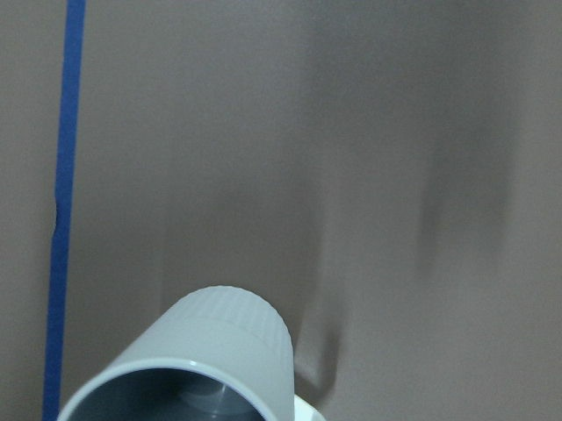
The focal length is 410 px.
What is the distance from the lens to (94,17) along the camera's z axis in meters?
0.214

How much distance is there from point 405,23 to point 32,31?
0.645 feet

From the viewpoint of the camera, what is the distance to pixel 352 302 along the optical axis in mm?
223

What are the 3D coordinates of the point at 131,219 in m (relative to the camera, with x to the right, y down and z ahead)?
(-0.083, 0.006, 0.224)

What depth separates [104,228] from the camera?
8.85 inches

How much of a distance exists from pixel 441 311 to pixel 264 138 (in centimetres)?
13.4

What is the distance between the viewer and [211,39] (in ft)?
0.696

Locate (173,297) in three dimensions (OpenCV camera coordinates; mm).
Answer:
(-61, 50, 227)

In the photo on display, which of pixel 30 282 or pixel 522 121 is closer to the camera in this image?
pixel 522 121

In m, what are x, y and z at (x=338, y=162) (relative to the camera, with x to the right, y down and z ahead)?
(0.030, -0.025, 0.216)

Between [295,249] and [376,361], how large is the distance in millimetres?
77

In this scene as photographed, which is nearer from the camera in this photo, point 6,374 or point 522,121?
point 522,121

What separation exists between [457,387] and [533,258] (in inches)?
3.23

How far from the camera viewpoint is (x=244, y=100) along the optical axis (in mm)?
215

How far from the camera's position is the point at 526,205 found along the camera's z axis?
21.3 centimetres

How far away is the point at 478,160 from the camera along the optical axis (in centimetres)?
21.2

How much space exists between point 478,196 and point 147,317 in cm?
19.2

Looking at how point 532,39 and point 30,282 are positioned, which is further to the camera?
point 30,282

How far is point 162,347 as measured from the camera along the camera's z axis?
0.466ft

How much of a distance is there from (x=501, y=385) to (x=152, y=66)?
257 millimetres

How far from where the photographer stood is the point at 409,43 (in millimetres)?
208
